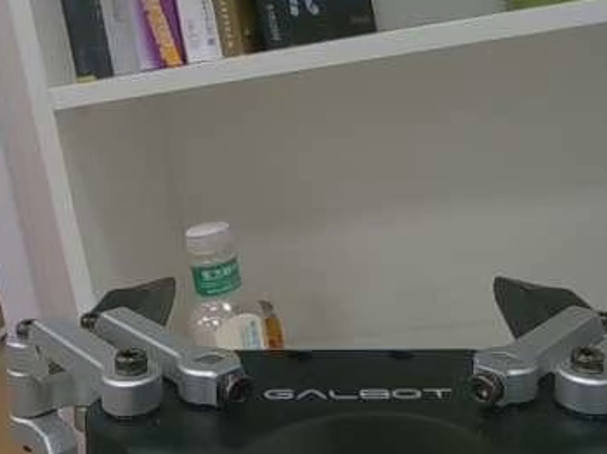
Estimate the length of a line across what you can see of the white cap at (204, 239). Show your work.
Physical span ≈ 4.0 cm
Edge pixels: (186, 239), (233, 239)
Apparent span = 233 - 186 = 47 px
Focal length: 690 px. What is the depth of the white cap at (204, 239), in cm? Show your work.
Distance from the camera = focal length * physical span / apparent span = 690 * 4.0 / 47 = 58.7 cm
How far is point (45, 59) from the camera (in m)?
0.559
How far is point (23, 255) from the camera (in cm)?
85.5
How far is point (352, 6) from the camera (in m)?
0.686
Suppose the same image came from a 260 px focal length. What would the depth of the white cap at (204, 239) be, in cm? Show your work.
Distance from the camera = focal length * physical span / apparent span = 260 * 4.0 / 47 = 22.1 cm
